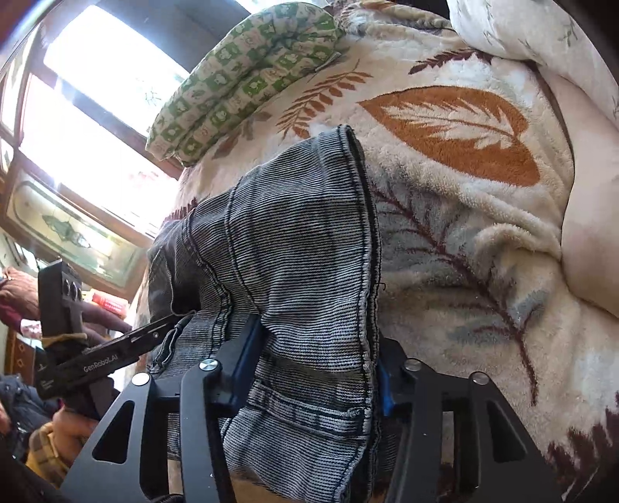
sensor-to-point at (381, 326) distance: 115 millimeters.
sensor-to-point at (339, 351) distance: 84 millimeters.
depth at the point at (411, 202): 134 millimeters.
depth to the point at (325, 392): 86 millimeters.
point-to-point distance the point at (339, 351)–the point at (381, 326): 40 millimeters.
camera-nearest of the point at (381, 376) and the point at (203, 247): The point at (381, 376).
